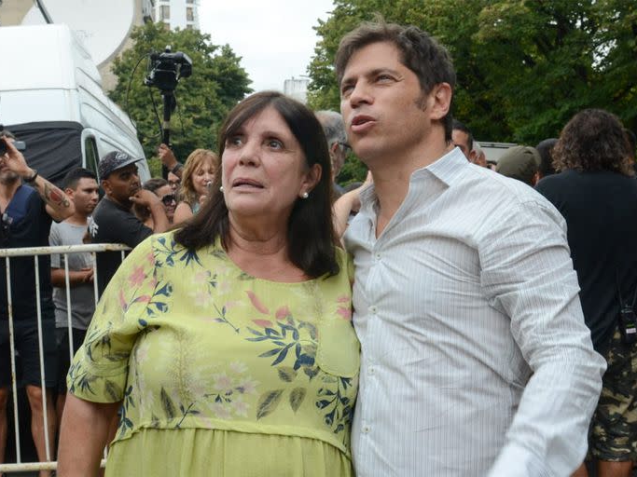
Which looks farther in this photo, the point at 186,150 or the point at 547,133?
the point at 186,150

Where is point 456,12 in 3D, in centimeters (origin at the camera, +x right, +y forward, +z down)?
(368, 2255, -604)

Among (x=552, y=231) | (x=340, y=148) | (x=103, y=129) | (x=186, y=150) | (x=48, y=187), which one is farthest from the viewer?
(x=186, y=150)

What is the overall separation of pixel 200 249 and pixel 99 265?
2.73 meters

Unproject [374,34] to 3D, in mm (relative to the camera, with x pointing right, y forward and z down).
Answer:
(155, 2344, -569)

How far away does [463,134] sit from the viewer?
507 centimetres

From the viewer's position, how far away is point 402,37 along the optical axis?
231 cm

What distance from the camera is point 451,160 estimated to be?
7.30ft

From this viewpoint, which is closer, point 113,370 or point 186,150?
point 113,370

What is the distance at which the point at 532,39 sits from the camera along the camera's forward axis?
21.0 meters

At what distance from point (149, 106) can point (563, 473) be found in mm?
34676

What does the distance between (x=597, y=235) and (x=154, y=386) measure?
2683 mm

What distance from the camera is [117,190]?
5.41m

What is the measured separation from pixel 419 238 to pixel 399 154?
0.88 ft

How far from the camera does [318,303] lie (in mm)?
2408

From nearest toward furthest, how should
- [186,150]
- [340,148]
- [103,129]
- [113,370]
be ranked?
1. [113,370]
2. [340,148]
3. [103,129]
4. [186,150]

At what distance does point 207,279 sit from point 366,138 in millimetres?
594

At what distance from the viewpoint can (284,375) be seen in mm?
2248

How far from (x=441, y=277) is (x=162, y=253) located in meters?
0.83

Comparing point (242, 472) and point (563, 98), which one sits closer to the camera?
point (242, 472)

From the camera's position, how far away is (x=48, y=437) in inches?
205

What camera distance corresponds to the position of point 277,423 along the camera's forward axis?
88.0 inches

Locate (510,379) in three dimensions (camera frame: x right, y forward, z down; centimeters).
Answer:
(46, 203, 34)
